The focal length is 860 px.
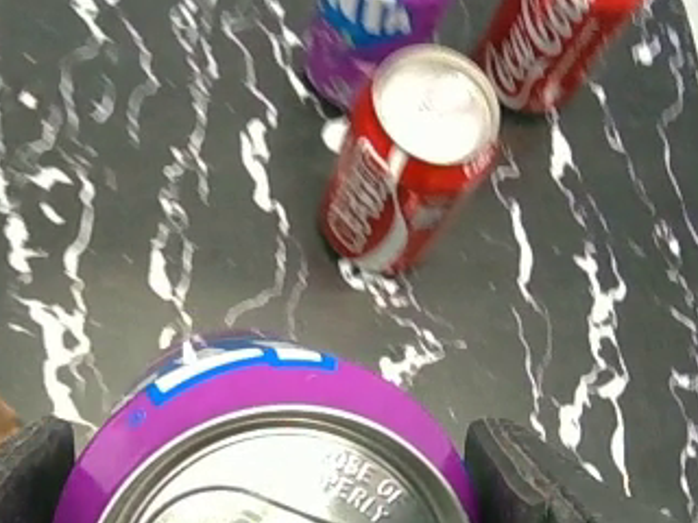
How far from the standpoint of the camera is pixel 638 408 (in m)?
0.46

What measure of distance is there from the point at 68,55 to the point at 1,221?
0.10 meters

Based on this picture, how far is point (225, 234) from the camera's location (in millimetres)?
449

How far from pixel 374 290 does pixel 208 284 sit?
8.7 cm

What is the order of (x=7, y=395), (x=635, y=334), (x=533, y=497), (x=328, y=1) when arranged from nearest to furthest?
(x=533, y=497) < (x=7, y=395) < (x=328, y=1) < (x=635, y=334)

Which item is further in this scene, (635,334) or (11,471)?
(635,334)

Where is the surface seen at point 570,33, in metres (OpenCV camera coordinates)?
(0.110, -0.113, 0.444)

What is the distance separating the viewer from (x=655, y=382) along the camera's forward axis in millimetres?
465

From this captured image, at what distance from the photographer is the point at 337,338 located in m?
0.44

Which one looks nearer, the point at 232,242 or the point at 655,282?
the point at 232,242

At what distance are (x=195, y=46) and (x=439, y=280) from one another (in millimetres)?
189

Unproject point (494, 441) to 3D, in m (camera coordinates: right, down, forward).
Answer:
(0.023, 0.029, 0.135)

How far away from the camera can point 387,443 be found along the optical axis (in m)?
0.11

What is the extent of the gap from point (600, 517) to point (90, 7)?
0.46m

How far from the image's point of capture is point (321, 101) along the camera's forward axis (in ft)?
1.62

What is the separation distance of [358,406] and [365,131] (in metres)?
0.26

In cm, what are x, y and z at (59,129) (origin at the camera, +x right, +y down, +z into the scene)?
(-15.2, -6.9, 45.4)

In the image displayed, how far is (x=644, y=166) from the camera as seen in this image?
51.9 centimetres

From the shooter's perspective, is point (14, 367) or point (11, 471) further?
point (14, 367)

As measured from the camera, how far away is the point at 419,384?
0.44 metres

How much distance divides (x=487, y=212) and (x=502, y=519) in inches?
14.58

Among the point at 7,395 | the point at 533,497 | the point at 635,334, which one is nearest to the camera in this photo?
the point at 533,497

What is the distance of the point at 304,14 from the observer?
1.686 feet
